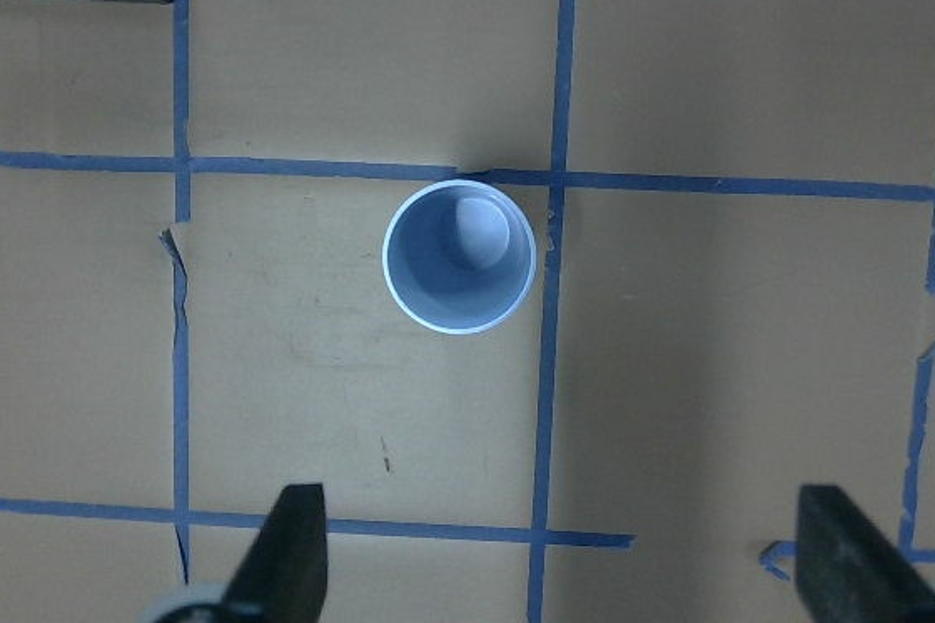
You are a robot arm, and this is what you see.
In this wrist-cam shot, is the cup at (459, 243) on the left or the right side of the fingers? Left.
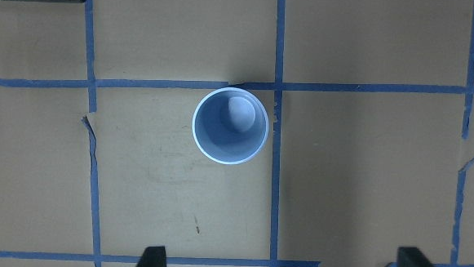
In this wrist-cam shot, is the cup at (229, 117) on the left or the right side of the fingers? Left.
